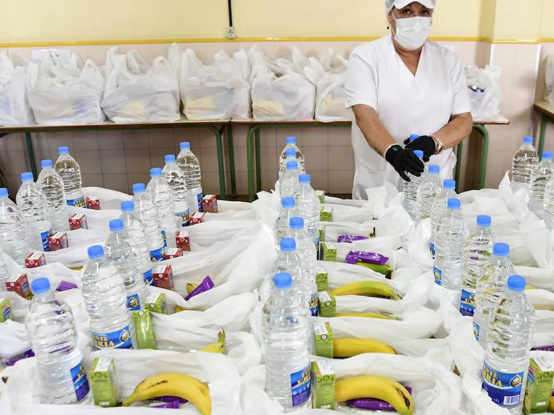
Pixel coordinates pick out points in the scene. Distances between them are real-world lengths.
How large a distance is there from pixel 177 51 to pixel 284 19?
0.92m

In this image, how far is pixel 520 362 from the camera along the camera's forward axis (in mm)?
1198

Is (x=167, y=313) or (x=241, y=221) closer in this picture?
(x=167, y=313)

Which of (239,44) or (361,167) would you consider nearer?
(361,167)

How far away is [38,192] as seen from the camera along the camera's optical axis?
2.19 m

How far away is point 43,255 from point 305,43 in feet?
10.2

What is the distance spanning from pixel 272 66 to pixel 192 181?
1920mm

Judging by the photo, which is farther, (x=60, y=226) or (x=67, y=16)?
(x=67, y=16)

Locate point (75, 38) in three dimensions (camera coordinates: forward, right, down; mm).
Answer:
(4492, -1657, -1400)

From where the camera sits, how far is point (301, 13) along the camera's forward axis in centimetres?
434

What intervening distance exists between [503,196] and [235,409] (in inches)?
62.3

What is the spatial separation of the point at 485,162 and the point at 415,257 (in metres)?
2.45

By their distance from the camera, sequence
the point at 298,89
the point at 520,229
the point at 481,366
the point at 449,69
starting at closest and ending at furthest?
the point at 481,366 < the point at 520,229 < the point at 449,69 < the point at 298,89

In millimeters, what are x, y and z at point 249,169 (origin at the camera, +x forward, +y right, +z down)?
(4228, -214, -305)

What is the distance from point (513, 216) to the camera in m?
2.09

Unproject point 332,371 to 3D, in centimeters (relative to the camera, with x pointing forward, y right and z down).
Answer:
(125, 13, 39)

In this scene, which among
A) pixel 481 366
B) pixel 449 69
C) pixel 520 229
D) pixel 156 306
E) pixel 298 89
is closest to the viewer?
pixel 481 366

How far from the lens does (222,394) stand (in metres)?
1.27

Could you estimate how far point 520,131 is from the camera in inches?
173

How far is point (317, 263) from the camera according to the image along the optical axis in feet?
5.94

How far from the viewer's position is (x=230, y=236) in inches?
83.5

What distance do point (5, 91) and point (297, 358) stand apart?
346 cm

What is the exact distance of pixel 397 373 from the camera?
1.34 metres
